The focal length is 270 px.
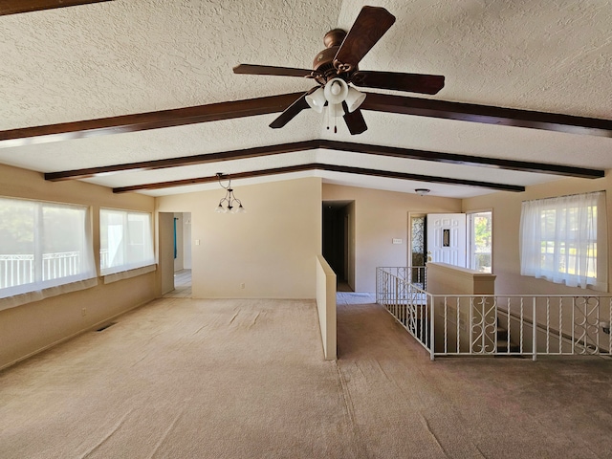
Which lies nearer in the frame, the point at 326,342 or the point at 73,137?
the point at 73,137

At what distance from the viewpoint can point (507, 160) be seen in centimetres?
349

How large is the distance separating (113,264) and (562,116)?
616 cm

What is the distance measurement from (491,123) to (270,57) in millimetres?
1923

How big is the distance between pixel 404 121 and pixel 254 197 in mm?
3848

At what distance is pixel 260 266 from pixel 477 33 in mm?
5214

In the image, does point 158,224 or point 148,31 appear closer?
point 148,31

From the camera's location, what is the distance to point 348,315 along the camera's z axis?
4863mm

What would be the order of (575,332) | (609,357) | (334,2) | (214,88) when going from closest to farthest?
(334,2) < (214,88) < (609,357) < (575,332)

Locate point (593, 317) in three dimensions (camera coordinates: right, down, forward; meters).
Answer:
(3.76, 1.16, 3.56)

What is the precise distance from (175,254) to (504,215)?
9.59 meters

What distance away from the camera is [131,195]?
5.24m

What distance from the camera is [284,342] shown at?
3.63 metres

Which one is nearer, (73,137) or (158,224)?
(73,137)

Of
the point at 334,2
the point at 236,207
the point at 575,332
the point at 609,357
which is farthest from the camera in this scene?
the point at 236,207

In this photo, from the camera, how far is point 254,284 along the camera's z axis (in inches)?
235

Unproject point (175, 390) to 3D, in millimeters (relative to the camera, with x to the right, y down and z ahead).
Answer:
(-1217, 1502, 2541)

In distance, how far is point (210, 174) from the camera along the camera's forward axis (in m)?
4.83

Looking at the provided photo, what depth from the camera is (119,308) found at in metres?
4.85

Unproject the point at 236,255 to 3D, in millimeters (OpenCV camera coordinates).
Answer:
(-1517, 576, 5965)

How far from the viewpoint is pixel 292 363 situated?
305 centimetres

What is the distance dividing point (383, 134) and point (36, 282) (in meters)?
4.53

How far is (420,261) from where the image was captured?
22.5 feet
